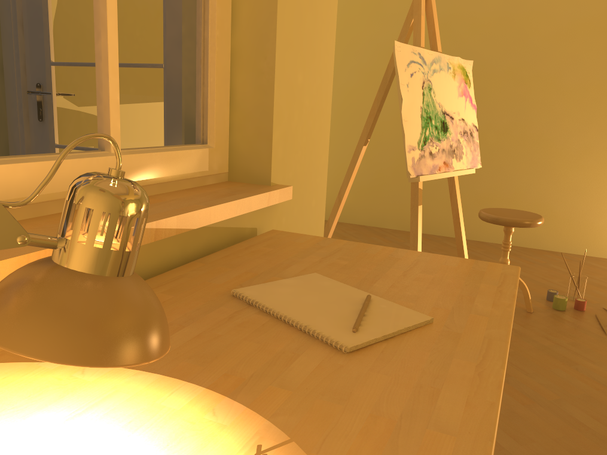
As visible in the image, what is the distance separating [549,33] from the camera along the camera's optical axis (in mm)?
4216

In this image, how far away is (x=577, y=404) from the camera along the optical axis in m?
2.06

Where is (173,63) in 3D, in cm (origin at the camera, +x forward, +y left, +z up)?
(132, 32, 41)

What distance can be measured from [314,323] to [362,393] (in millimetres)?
200

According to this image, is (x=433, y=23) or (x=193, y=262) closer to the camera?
(x=193, y=262)

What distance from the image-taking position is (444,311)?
37.8 inches

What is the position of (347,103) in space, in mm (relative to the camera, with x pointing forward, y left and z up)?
(4982, -416, 1163)

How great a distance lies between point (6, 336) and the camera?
34cm

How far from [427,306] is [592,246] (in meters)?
4.01

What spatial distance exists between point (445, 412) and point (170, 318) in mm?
456

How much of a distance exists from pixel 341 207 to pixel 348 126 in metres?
1.53

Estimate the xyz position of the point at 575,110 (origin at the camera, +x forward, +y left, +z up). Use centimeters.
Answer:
(424, -217, 93)

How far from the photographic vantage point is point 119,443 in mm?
544

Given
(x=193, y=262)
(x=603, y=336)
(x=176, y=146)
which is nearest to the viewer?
(x=193, y=262)

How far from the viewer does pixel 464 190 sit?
4.70m

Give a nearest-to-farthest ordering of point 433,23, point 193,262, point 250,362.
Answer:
1. point 250,362
2. point 193,262
3. point 433,23

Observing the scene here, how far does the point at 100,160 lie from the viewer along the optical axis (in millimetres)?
1106

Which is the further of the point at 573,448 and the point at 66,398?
the point at 573,448

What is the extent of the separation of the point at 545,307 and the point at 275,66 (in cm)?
240

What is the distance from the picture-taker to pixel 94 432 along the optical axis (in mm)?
559

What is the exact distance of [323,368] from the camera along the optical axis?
0.72 meters

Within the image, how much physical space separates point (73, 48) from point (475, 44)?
13.4ft

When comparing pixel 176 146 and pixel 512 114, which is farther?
pixel 512 114
